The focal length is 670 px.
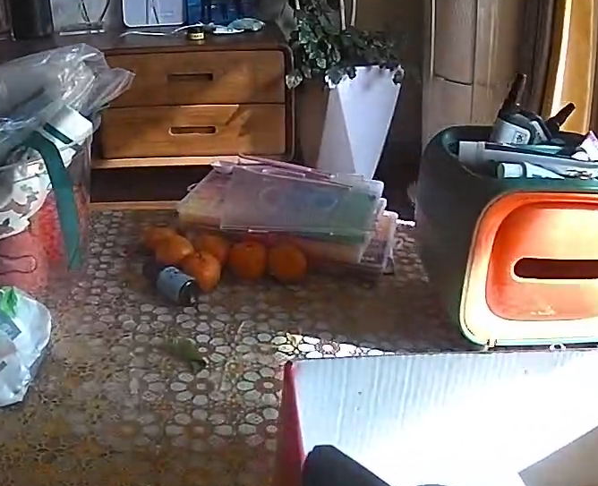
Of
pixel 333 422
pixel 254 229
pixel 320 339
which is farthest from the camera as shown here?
pixel 254 229

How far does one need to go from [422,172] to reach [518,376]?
0.858 feet

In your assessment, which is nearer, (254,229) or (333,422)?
(333,422)

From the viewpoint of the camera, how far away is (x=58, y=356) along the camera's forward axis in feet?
1.618

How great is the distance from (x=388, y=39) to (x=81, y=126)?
4.602ft

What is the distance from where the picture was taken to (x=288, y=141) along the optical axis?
1.821m

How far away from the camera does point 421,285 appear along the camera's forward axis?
0.618 meters

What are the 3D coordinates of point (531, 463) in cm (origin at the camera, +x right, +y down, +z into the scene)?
(14.8, 12.7, 37.7)

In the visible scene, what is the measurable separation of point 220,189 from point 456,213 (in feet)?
0.895

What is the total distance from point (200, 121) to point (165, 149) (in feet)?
0.423

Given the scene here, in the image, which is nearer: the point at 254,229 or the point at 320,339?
the point at 320,339

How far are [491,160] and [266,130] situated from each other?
1351 millimetres

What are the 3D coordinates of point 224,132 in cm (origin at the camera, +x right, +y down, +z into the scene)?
(-19.6, -29.8, 178.9)

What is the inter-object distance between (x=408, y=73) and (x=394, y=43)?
0.106 meters

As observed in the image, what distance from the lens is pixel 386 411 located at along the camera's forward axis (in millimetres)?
347

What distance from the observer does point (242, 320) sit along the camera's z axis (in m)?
0.551

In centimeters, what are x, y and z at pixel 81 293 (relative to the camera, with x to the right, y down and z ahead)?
(-19.4, 4.5, 57.7)

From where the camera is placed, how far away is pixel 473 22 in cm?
164.1

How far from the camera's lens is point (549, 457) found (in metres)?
0.375

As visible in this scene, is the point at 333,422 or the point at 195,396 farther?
the point at 195,396

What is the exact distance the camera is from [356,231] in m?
0.609

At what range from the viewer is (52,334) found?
0.520 meters

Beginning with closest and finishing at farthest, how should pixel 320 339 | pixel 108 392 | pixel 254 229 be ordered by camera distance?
pixel 108 392 → pixel 320 339 → pixel 254 229
